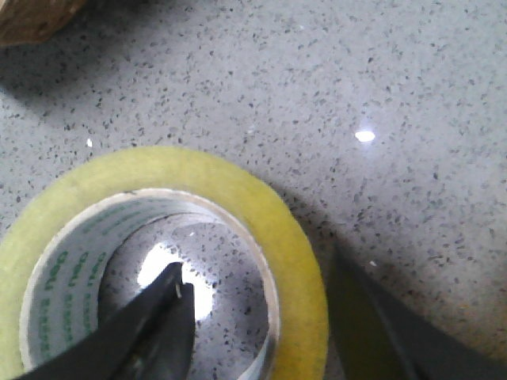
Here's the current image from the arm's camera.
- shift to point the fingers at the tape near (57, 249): left by 6.6 centimetres, then up by 0.5 centimetres
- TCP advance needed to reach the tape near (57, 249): 1.3 centimetres
